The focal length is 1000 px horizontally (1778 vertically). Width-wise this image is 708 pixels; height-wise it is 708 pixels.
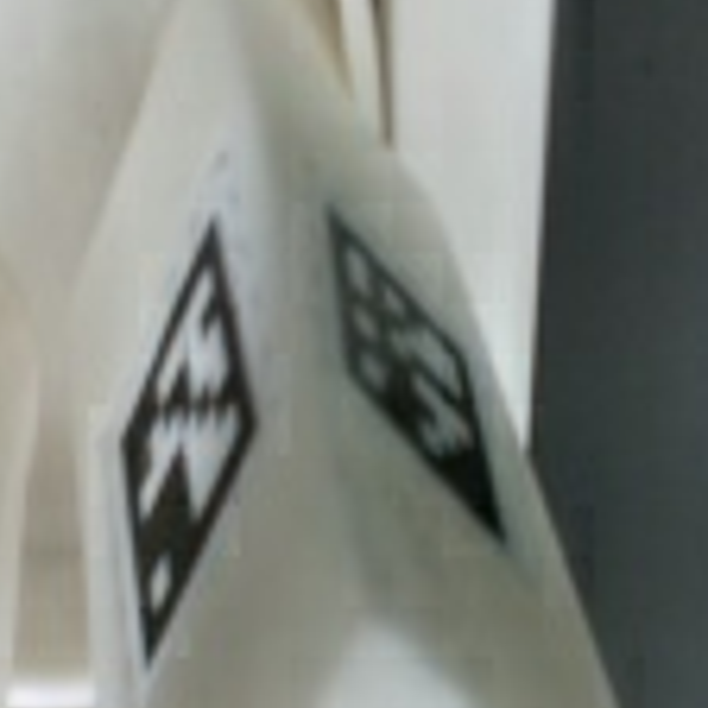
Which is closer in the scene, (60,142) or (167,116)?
(167,116)

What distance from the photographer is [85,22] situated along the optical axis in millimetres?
149

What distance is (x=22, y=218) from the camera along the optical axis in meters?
0.158

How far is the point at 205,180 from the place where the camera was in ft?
0.359

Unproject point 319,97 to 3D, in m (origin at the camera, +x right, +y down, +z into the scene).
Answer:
(-0.004, -0.017, 0.119)

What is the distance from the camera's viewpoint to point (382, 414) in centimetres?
9.0

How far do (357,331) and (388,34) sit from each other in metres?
0.042

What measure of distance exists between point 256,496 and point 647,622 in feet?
0.436

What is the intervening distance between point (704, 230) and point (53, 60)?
0.110m

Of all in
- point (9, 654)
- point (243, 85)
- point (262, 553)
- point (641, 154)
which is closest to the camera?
point (262, 553)

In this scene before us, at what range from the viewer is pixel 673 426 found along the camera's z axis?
0.615 ft

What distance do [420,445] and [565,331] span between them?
3.67 inches

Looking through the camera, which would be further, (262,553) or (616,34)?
(616,34)

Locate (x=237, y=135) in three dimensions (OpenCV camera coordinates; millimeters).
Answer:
(-12, -13, 106)

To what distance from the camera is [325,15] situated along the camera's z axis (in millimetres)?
145

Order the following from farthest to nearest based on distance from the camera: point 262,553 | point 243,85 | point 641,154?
point 641,154, point 243,85, point 262,553

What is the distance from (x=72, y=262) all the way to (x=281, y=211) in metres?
0.073

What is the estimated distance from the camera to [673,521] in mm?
194

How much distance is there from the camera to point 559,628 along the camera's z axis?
94 mm

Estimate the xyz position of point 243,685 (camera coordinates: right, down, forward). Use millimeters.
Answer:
(-9, 16, 83)

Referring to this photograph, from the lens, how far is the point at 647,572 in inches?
7.75

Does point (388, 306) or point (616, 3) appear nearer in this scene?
point (388, 306)
